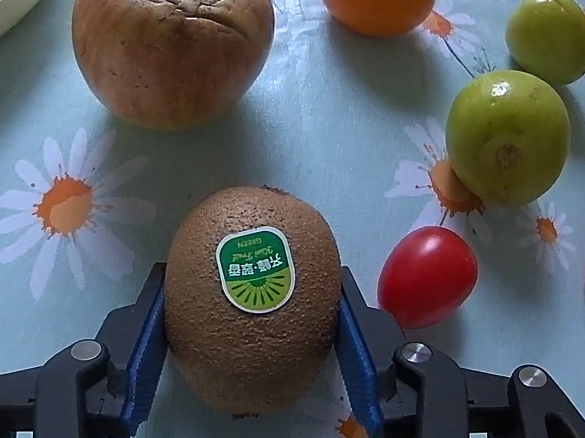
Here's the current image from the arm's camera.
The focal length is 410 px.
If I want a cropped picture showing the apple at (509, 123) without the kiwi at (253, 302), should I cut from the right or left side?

left

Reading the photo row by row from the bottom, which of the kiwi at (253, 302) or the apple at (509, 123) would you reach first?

the kiwi

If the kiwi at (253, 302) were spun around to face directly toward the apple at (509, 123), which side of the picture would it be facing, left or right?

right

